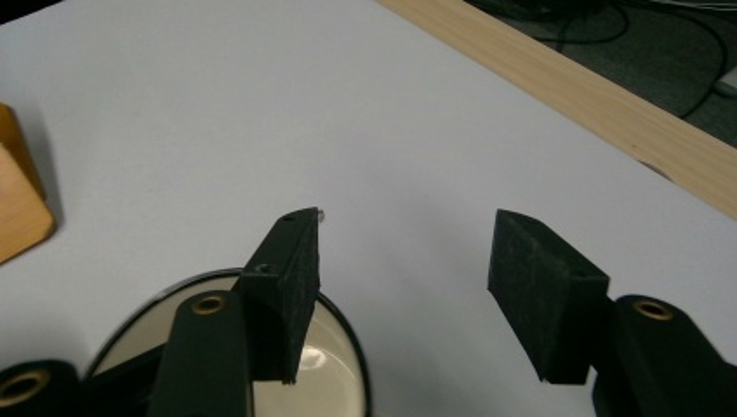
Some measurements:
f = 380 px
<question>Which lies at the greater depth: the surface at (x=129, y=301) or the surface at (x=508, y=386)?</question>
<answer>surface at (x=129, y=301)</answer>
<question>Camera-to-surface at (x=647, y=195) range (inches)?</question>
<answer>9.7</answer>
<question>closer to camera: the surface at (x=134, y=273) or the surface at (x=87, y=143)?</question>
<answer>surface at (x=134, y=273)</answer>
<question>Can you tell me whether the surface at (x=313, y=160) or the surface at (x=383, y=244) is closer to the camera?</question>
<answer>surface at (x=383, y=244)</answer>
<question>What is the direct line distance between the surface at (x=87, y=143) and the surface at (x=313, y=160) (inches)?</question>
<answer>7.4</answer>
